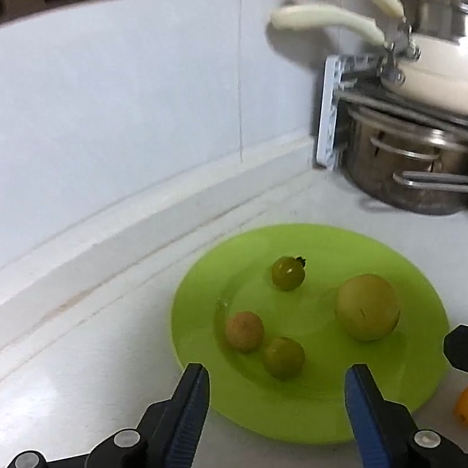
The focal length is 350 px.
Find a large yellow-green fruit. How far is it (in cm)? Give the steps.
Position in the image: (367, 308)
Opposite edges: (360, 274), (374, 340)
Size in pixels = sqrt((374 - 360)^2 + (340 - 274)^2) = 67 px
Physical size ≈ 4.9 cm
Depth = focal length * physical size / size in pixels = 350 * 4.9 / 67 = 25.6 cm
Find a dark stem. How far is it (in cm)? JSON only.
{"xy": [302, 261], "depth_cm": 30.7}
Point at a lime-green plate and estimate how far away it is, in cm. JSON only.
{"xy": [403, 366], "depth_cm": 24.4}
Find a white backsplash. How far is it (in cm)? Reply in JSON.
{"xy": [51, 134], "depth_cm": 21.6}
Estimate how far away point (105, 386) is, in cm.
23.3
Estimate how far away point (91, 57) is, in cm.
20.5
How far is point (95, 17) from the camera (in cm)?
18.5
